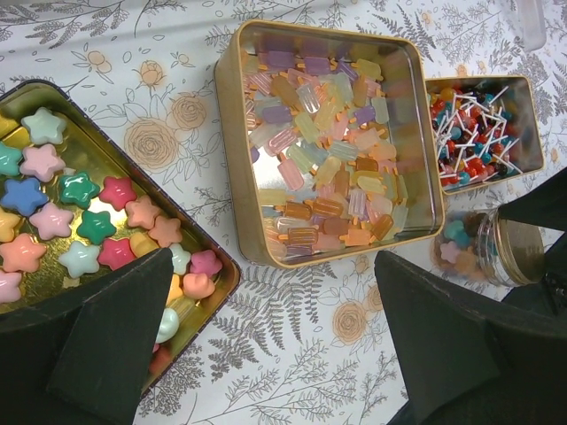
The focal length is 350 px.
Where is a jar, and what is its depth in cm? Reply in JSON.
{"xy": [481, 247], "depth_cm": 34.8}
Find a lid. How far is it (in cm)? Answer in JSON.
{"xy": [518, 239], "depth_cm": 34.1}
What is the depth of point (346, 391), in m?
0.326
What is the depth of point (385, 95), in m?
0.357
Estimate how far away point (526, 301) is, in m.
0.464
